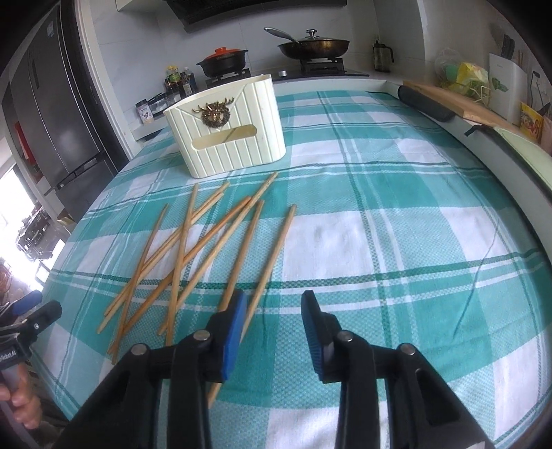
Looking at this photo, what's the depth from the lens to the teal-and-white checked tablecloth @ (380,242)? 17.6 cm
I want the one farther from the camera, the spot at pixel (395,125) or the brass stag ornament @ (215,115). the spot at pixel (395,125)
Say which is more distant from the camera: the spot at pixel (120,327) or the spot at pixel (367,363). the spot at pixel (120,327)
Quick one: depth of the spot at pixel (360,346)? 6.7 cm
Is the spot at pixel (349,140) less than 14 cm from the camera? no
